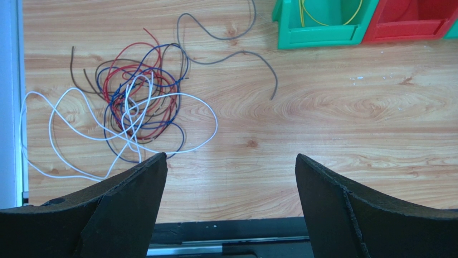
1. How much does the wrist need to advance for the fingertips to be even with the green bin at (331, 12) in centimetres? No need to be exact.
Around 29 centimeters to go.
2. Q: lateral offset of the red bin at (423, 12) from the end effector's fingertips. [centimetres] No need to be exact.
Something like 29 centimeters right.
3. How far ahead, along the approach direction, is the red bin at (423, 12) from the gripper fingers in centimetres? No need to be exact.
29 centimeters from the fingertips.
